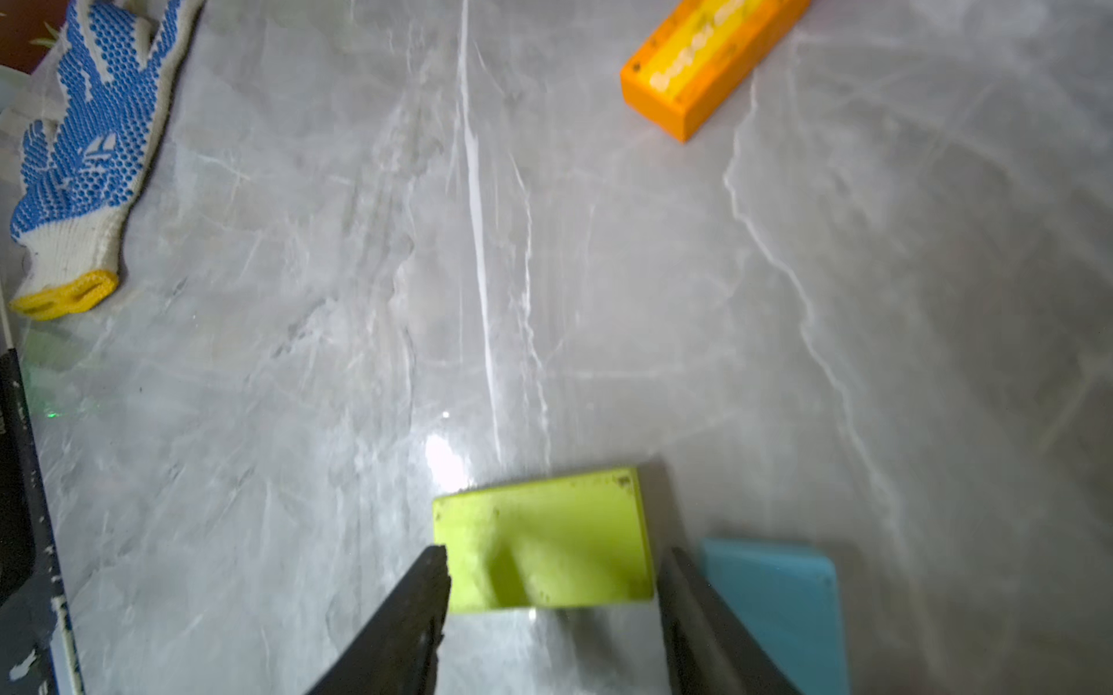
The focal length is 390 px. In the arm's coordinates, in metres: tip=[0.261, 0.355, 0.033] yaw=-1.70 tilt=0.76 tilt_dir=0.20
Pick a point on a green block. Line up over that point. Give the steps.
Green block: pixel (541, 542)
Spot straight below the gripper: (565, 560)
Gap right in the image ≈ -0.008 m
Gap up in the image ≈ 0.004 m
Image right, in the arm's axes = (cos(yaw), sin(yaw)) = (cos(-1.70), sin(-1.70)) = (-0.129, -0.992)
Image up, in the arm's axes = (-sin(yaw), cos(yaw)) = (0.992, -0.129)
Move = gap right * image right + gap up * image up = -0.008 * (-0.129, -0.992) + 0.004 * (0.992, -0.129) = (0.005, 0.007) m
Target = tip + move = (0.261, 0.355) + (0.005, 0.007) = (0.266, 0.362) m
Length of the move = sqrt(0.005^2 + 0.007^2) = 0.009 m
Lined up before the move (within 0.02 m)? 0.009 < 0.02, so yes
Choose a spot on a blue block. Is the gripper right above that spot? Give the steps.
Blue block: pixel (777, 596)
Spot straight below the gripper: (565, 560)
Gap right in the image ≈ 0.050 m
Gap up in the image ≈ -0.004 m
Image right, in the arm's axes = (cos(yaw), sin(yaw)) = (cos(-1.70), sin(-1.70)) = (-0.129, -0.992)
Image up, in the arm's axes = (-sin(yaw), cos(yaw)) = (0.992, -0.129)
Move = gap right * image right + gap up * image up = 0.050 * (-0.129, -0.992) + (-0.004) * (0.992, -0.129) = (-0.010, -0.049) m
Target = tip + move = (0.261, 0.355) + (-0.010, -0.049) = (0.251, 0.306) m
Length of the move = sqrt((-0.010)^2 + (-0.049)^2) = 0.050 m
Lined up (within 0.02 m)? 0.050 >= 0.02, so no
